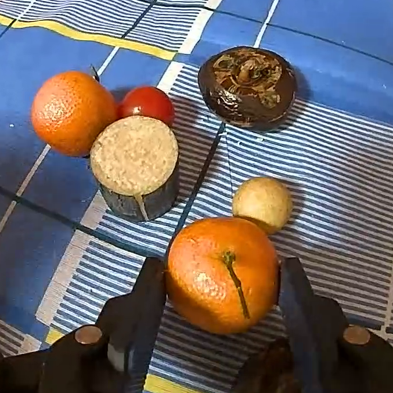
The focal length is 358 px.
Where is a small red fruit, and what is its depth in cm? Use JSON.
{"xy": [148, 105], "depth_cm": 14.9}
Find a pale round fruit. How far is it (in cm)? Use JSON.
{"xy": [262, 204], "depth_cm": 13.3}
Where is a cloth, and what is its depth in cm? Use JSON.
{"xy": [345, 22], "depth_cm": 22.0}
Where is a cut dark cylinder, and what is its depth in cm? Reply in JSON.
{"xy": [137, 167], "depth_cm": 13.0}
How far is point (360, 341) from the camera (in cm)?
7.5
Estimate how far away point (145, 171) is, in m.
0.129
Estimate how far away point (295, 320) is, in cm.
9.2
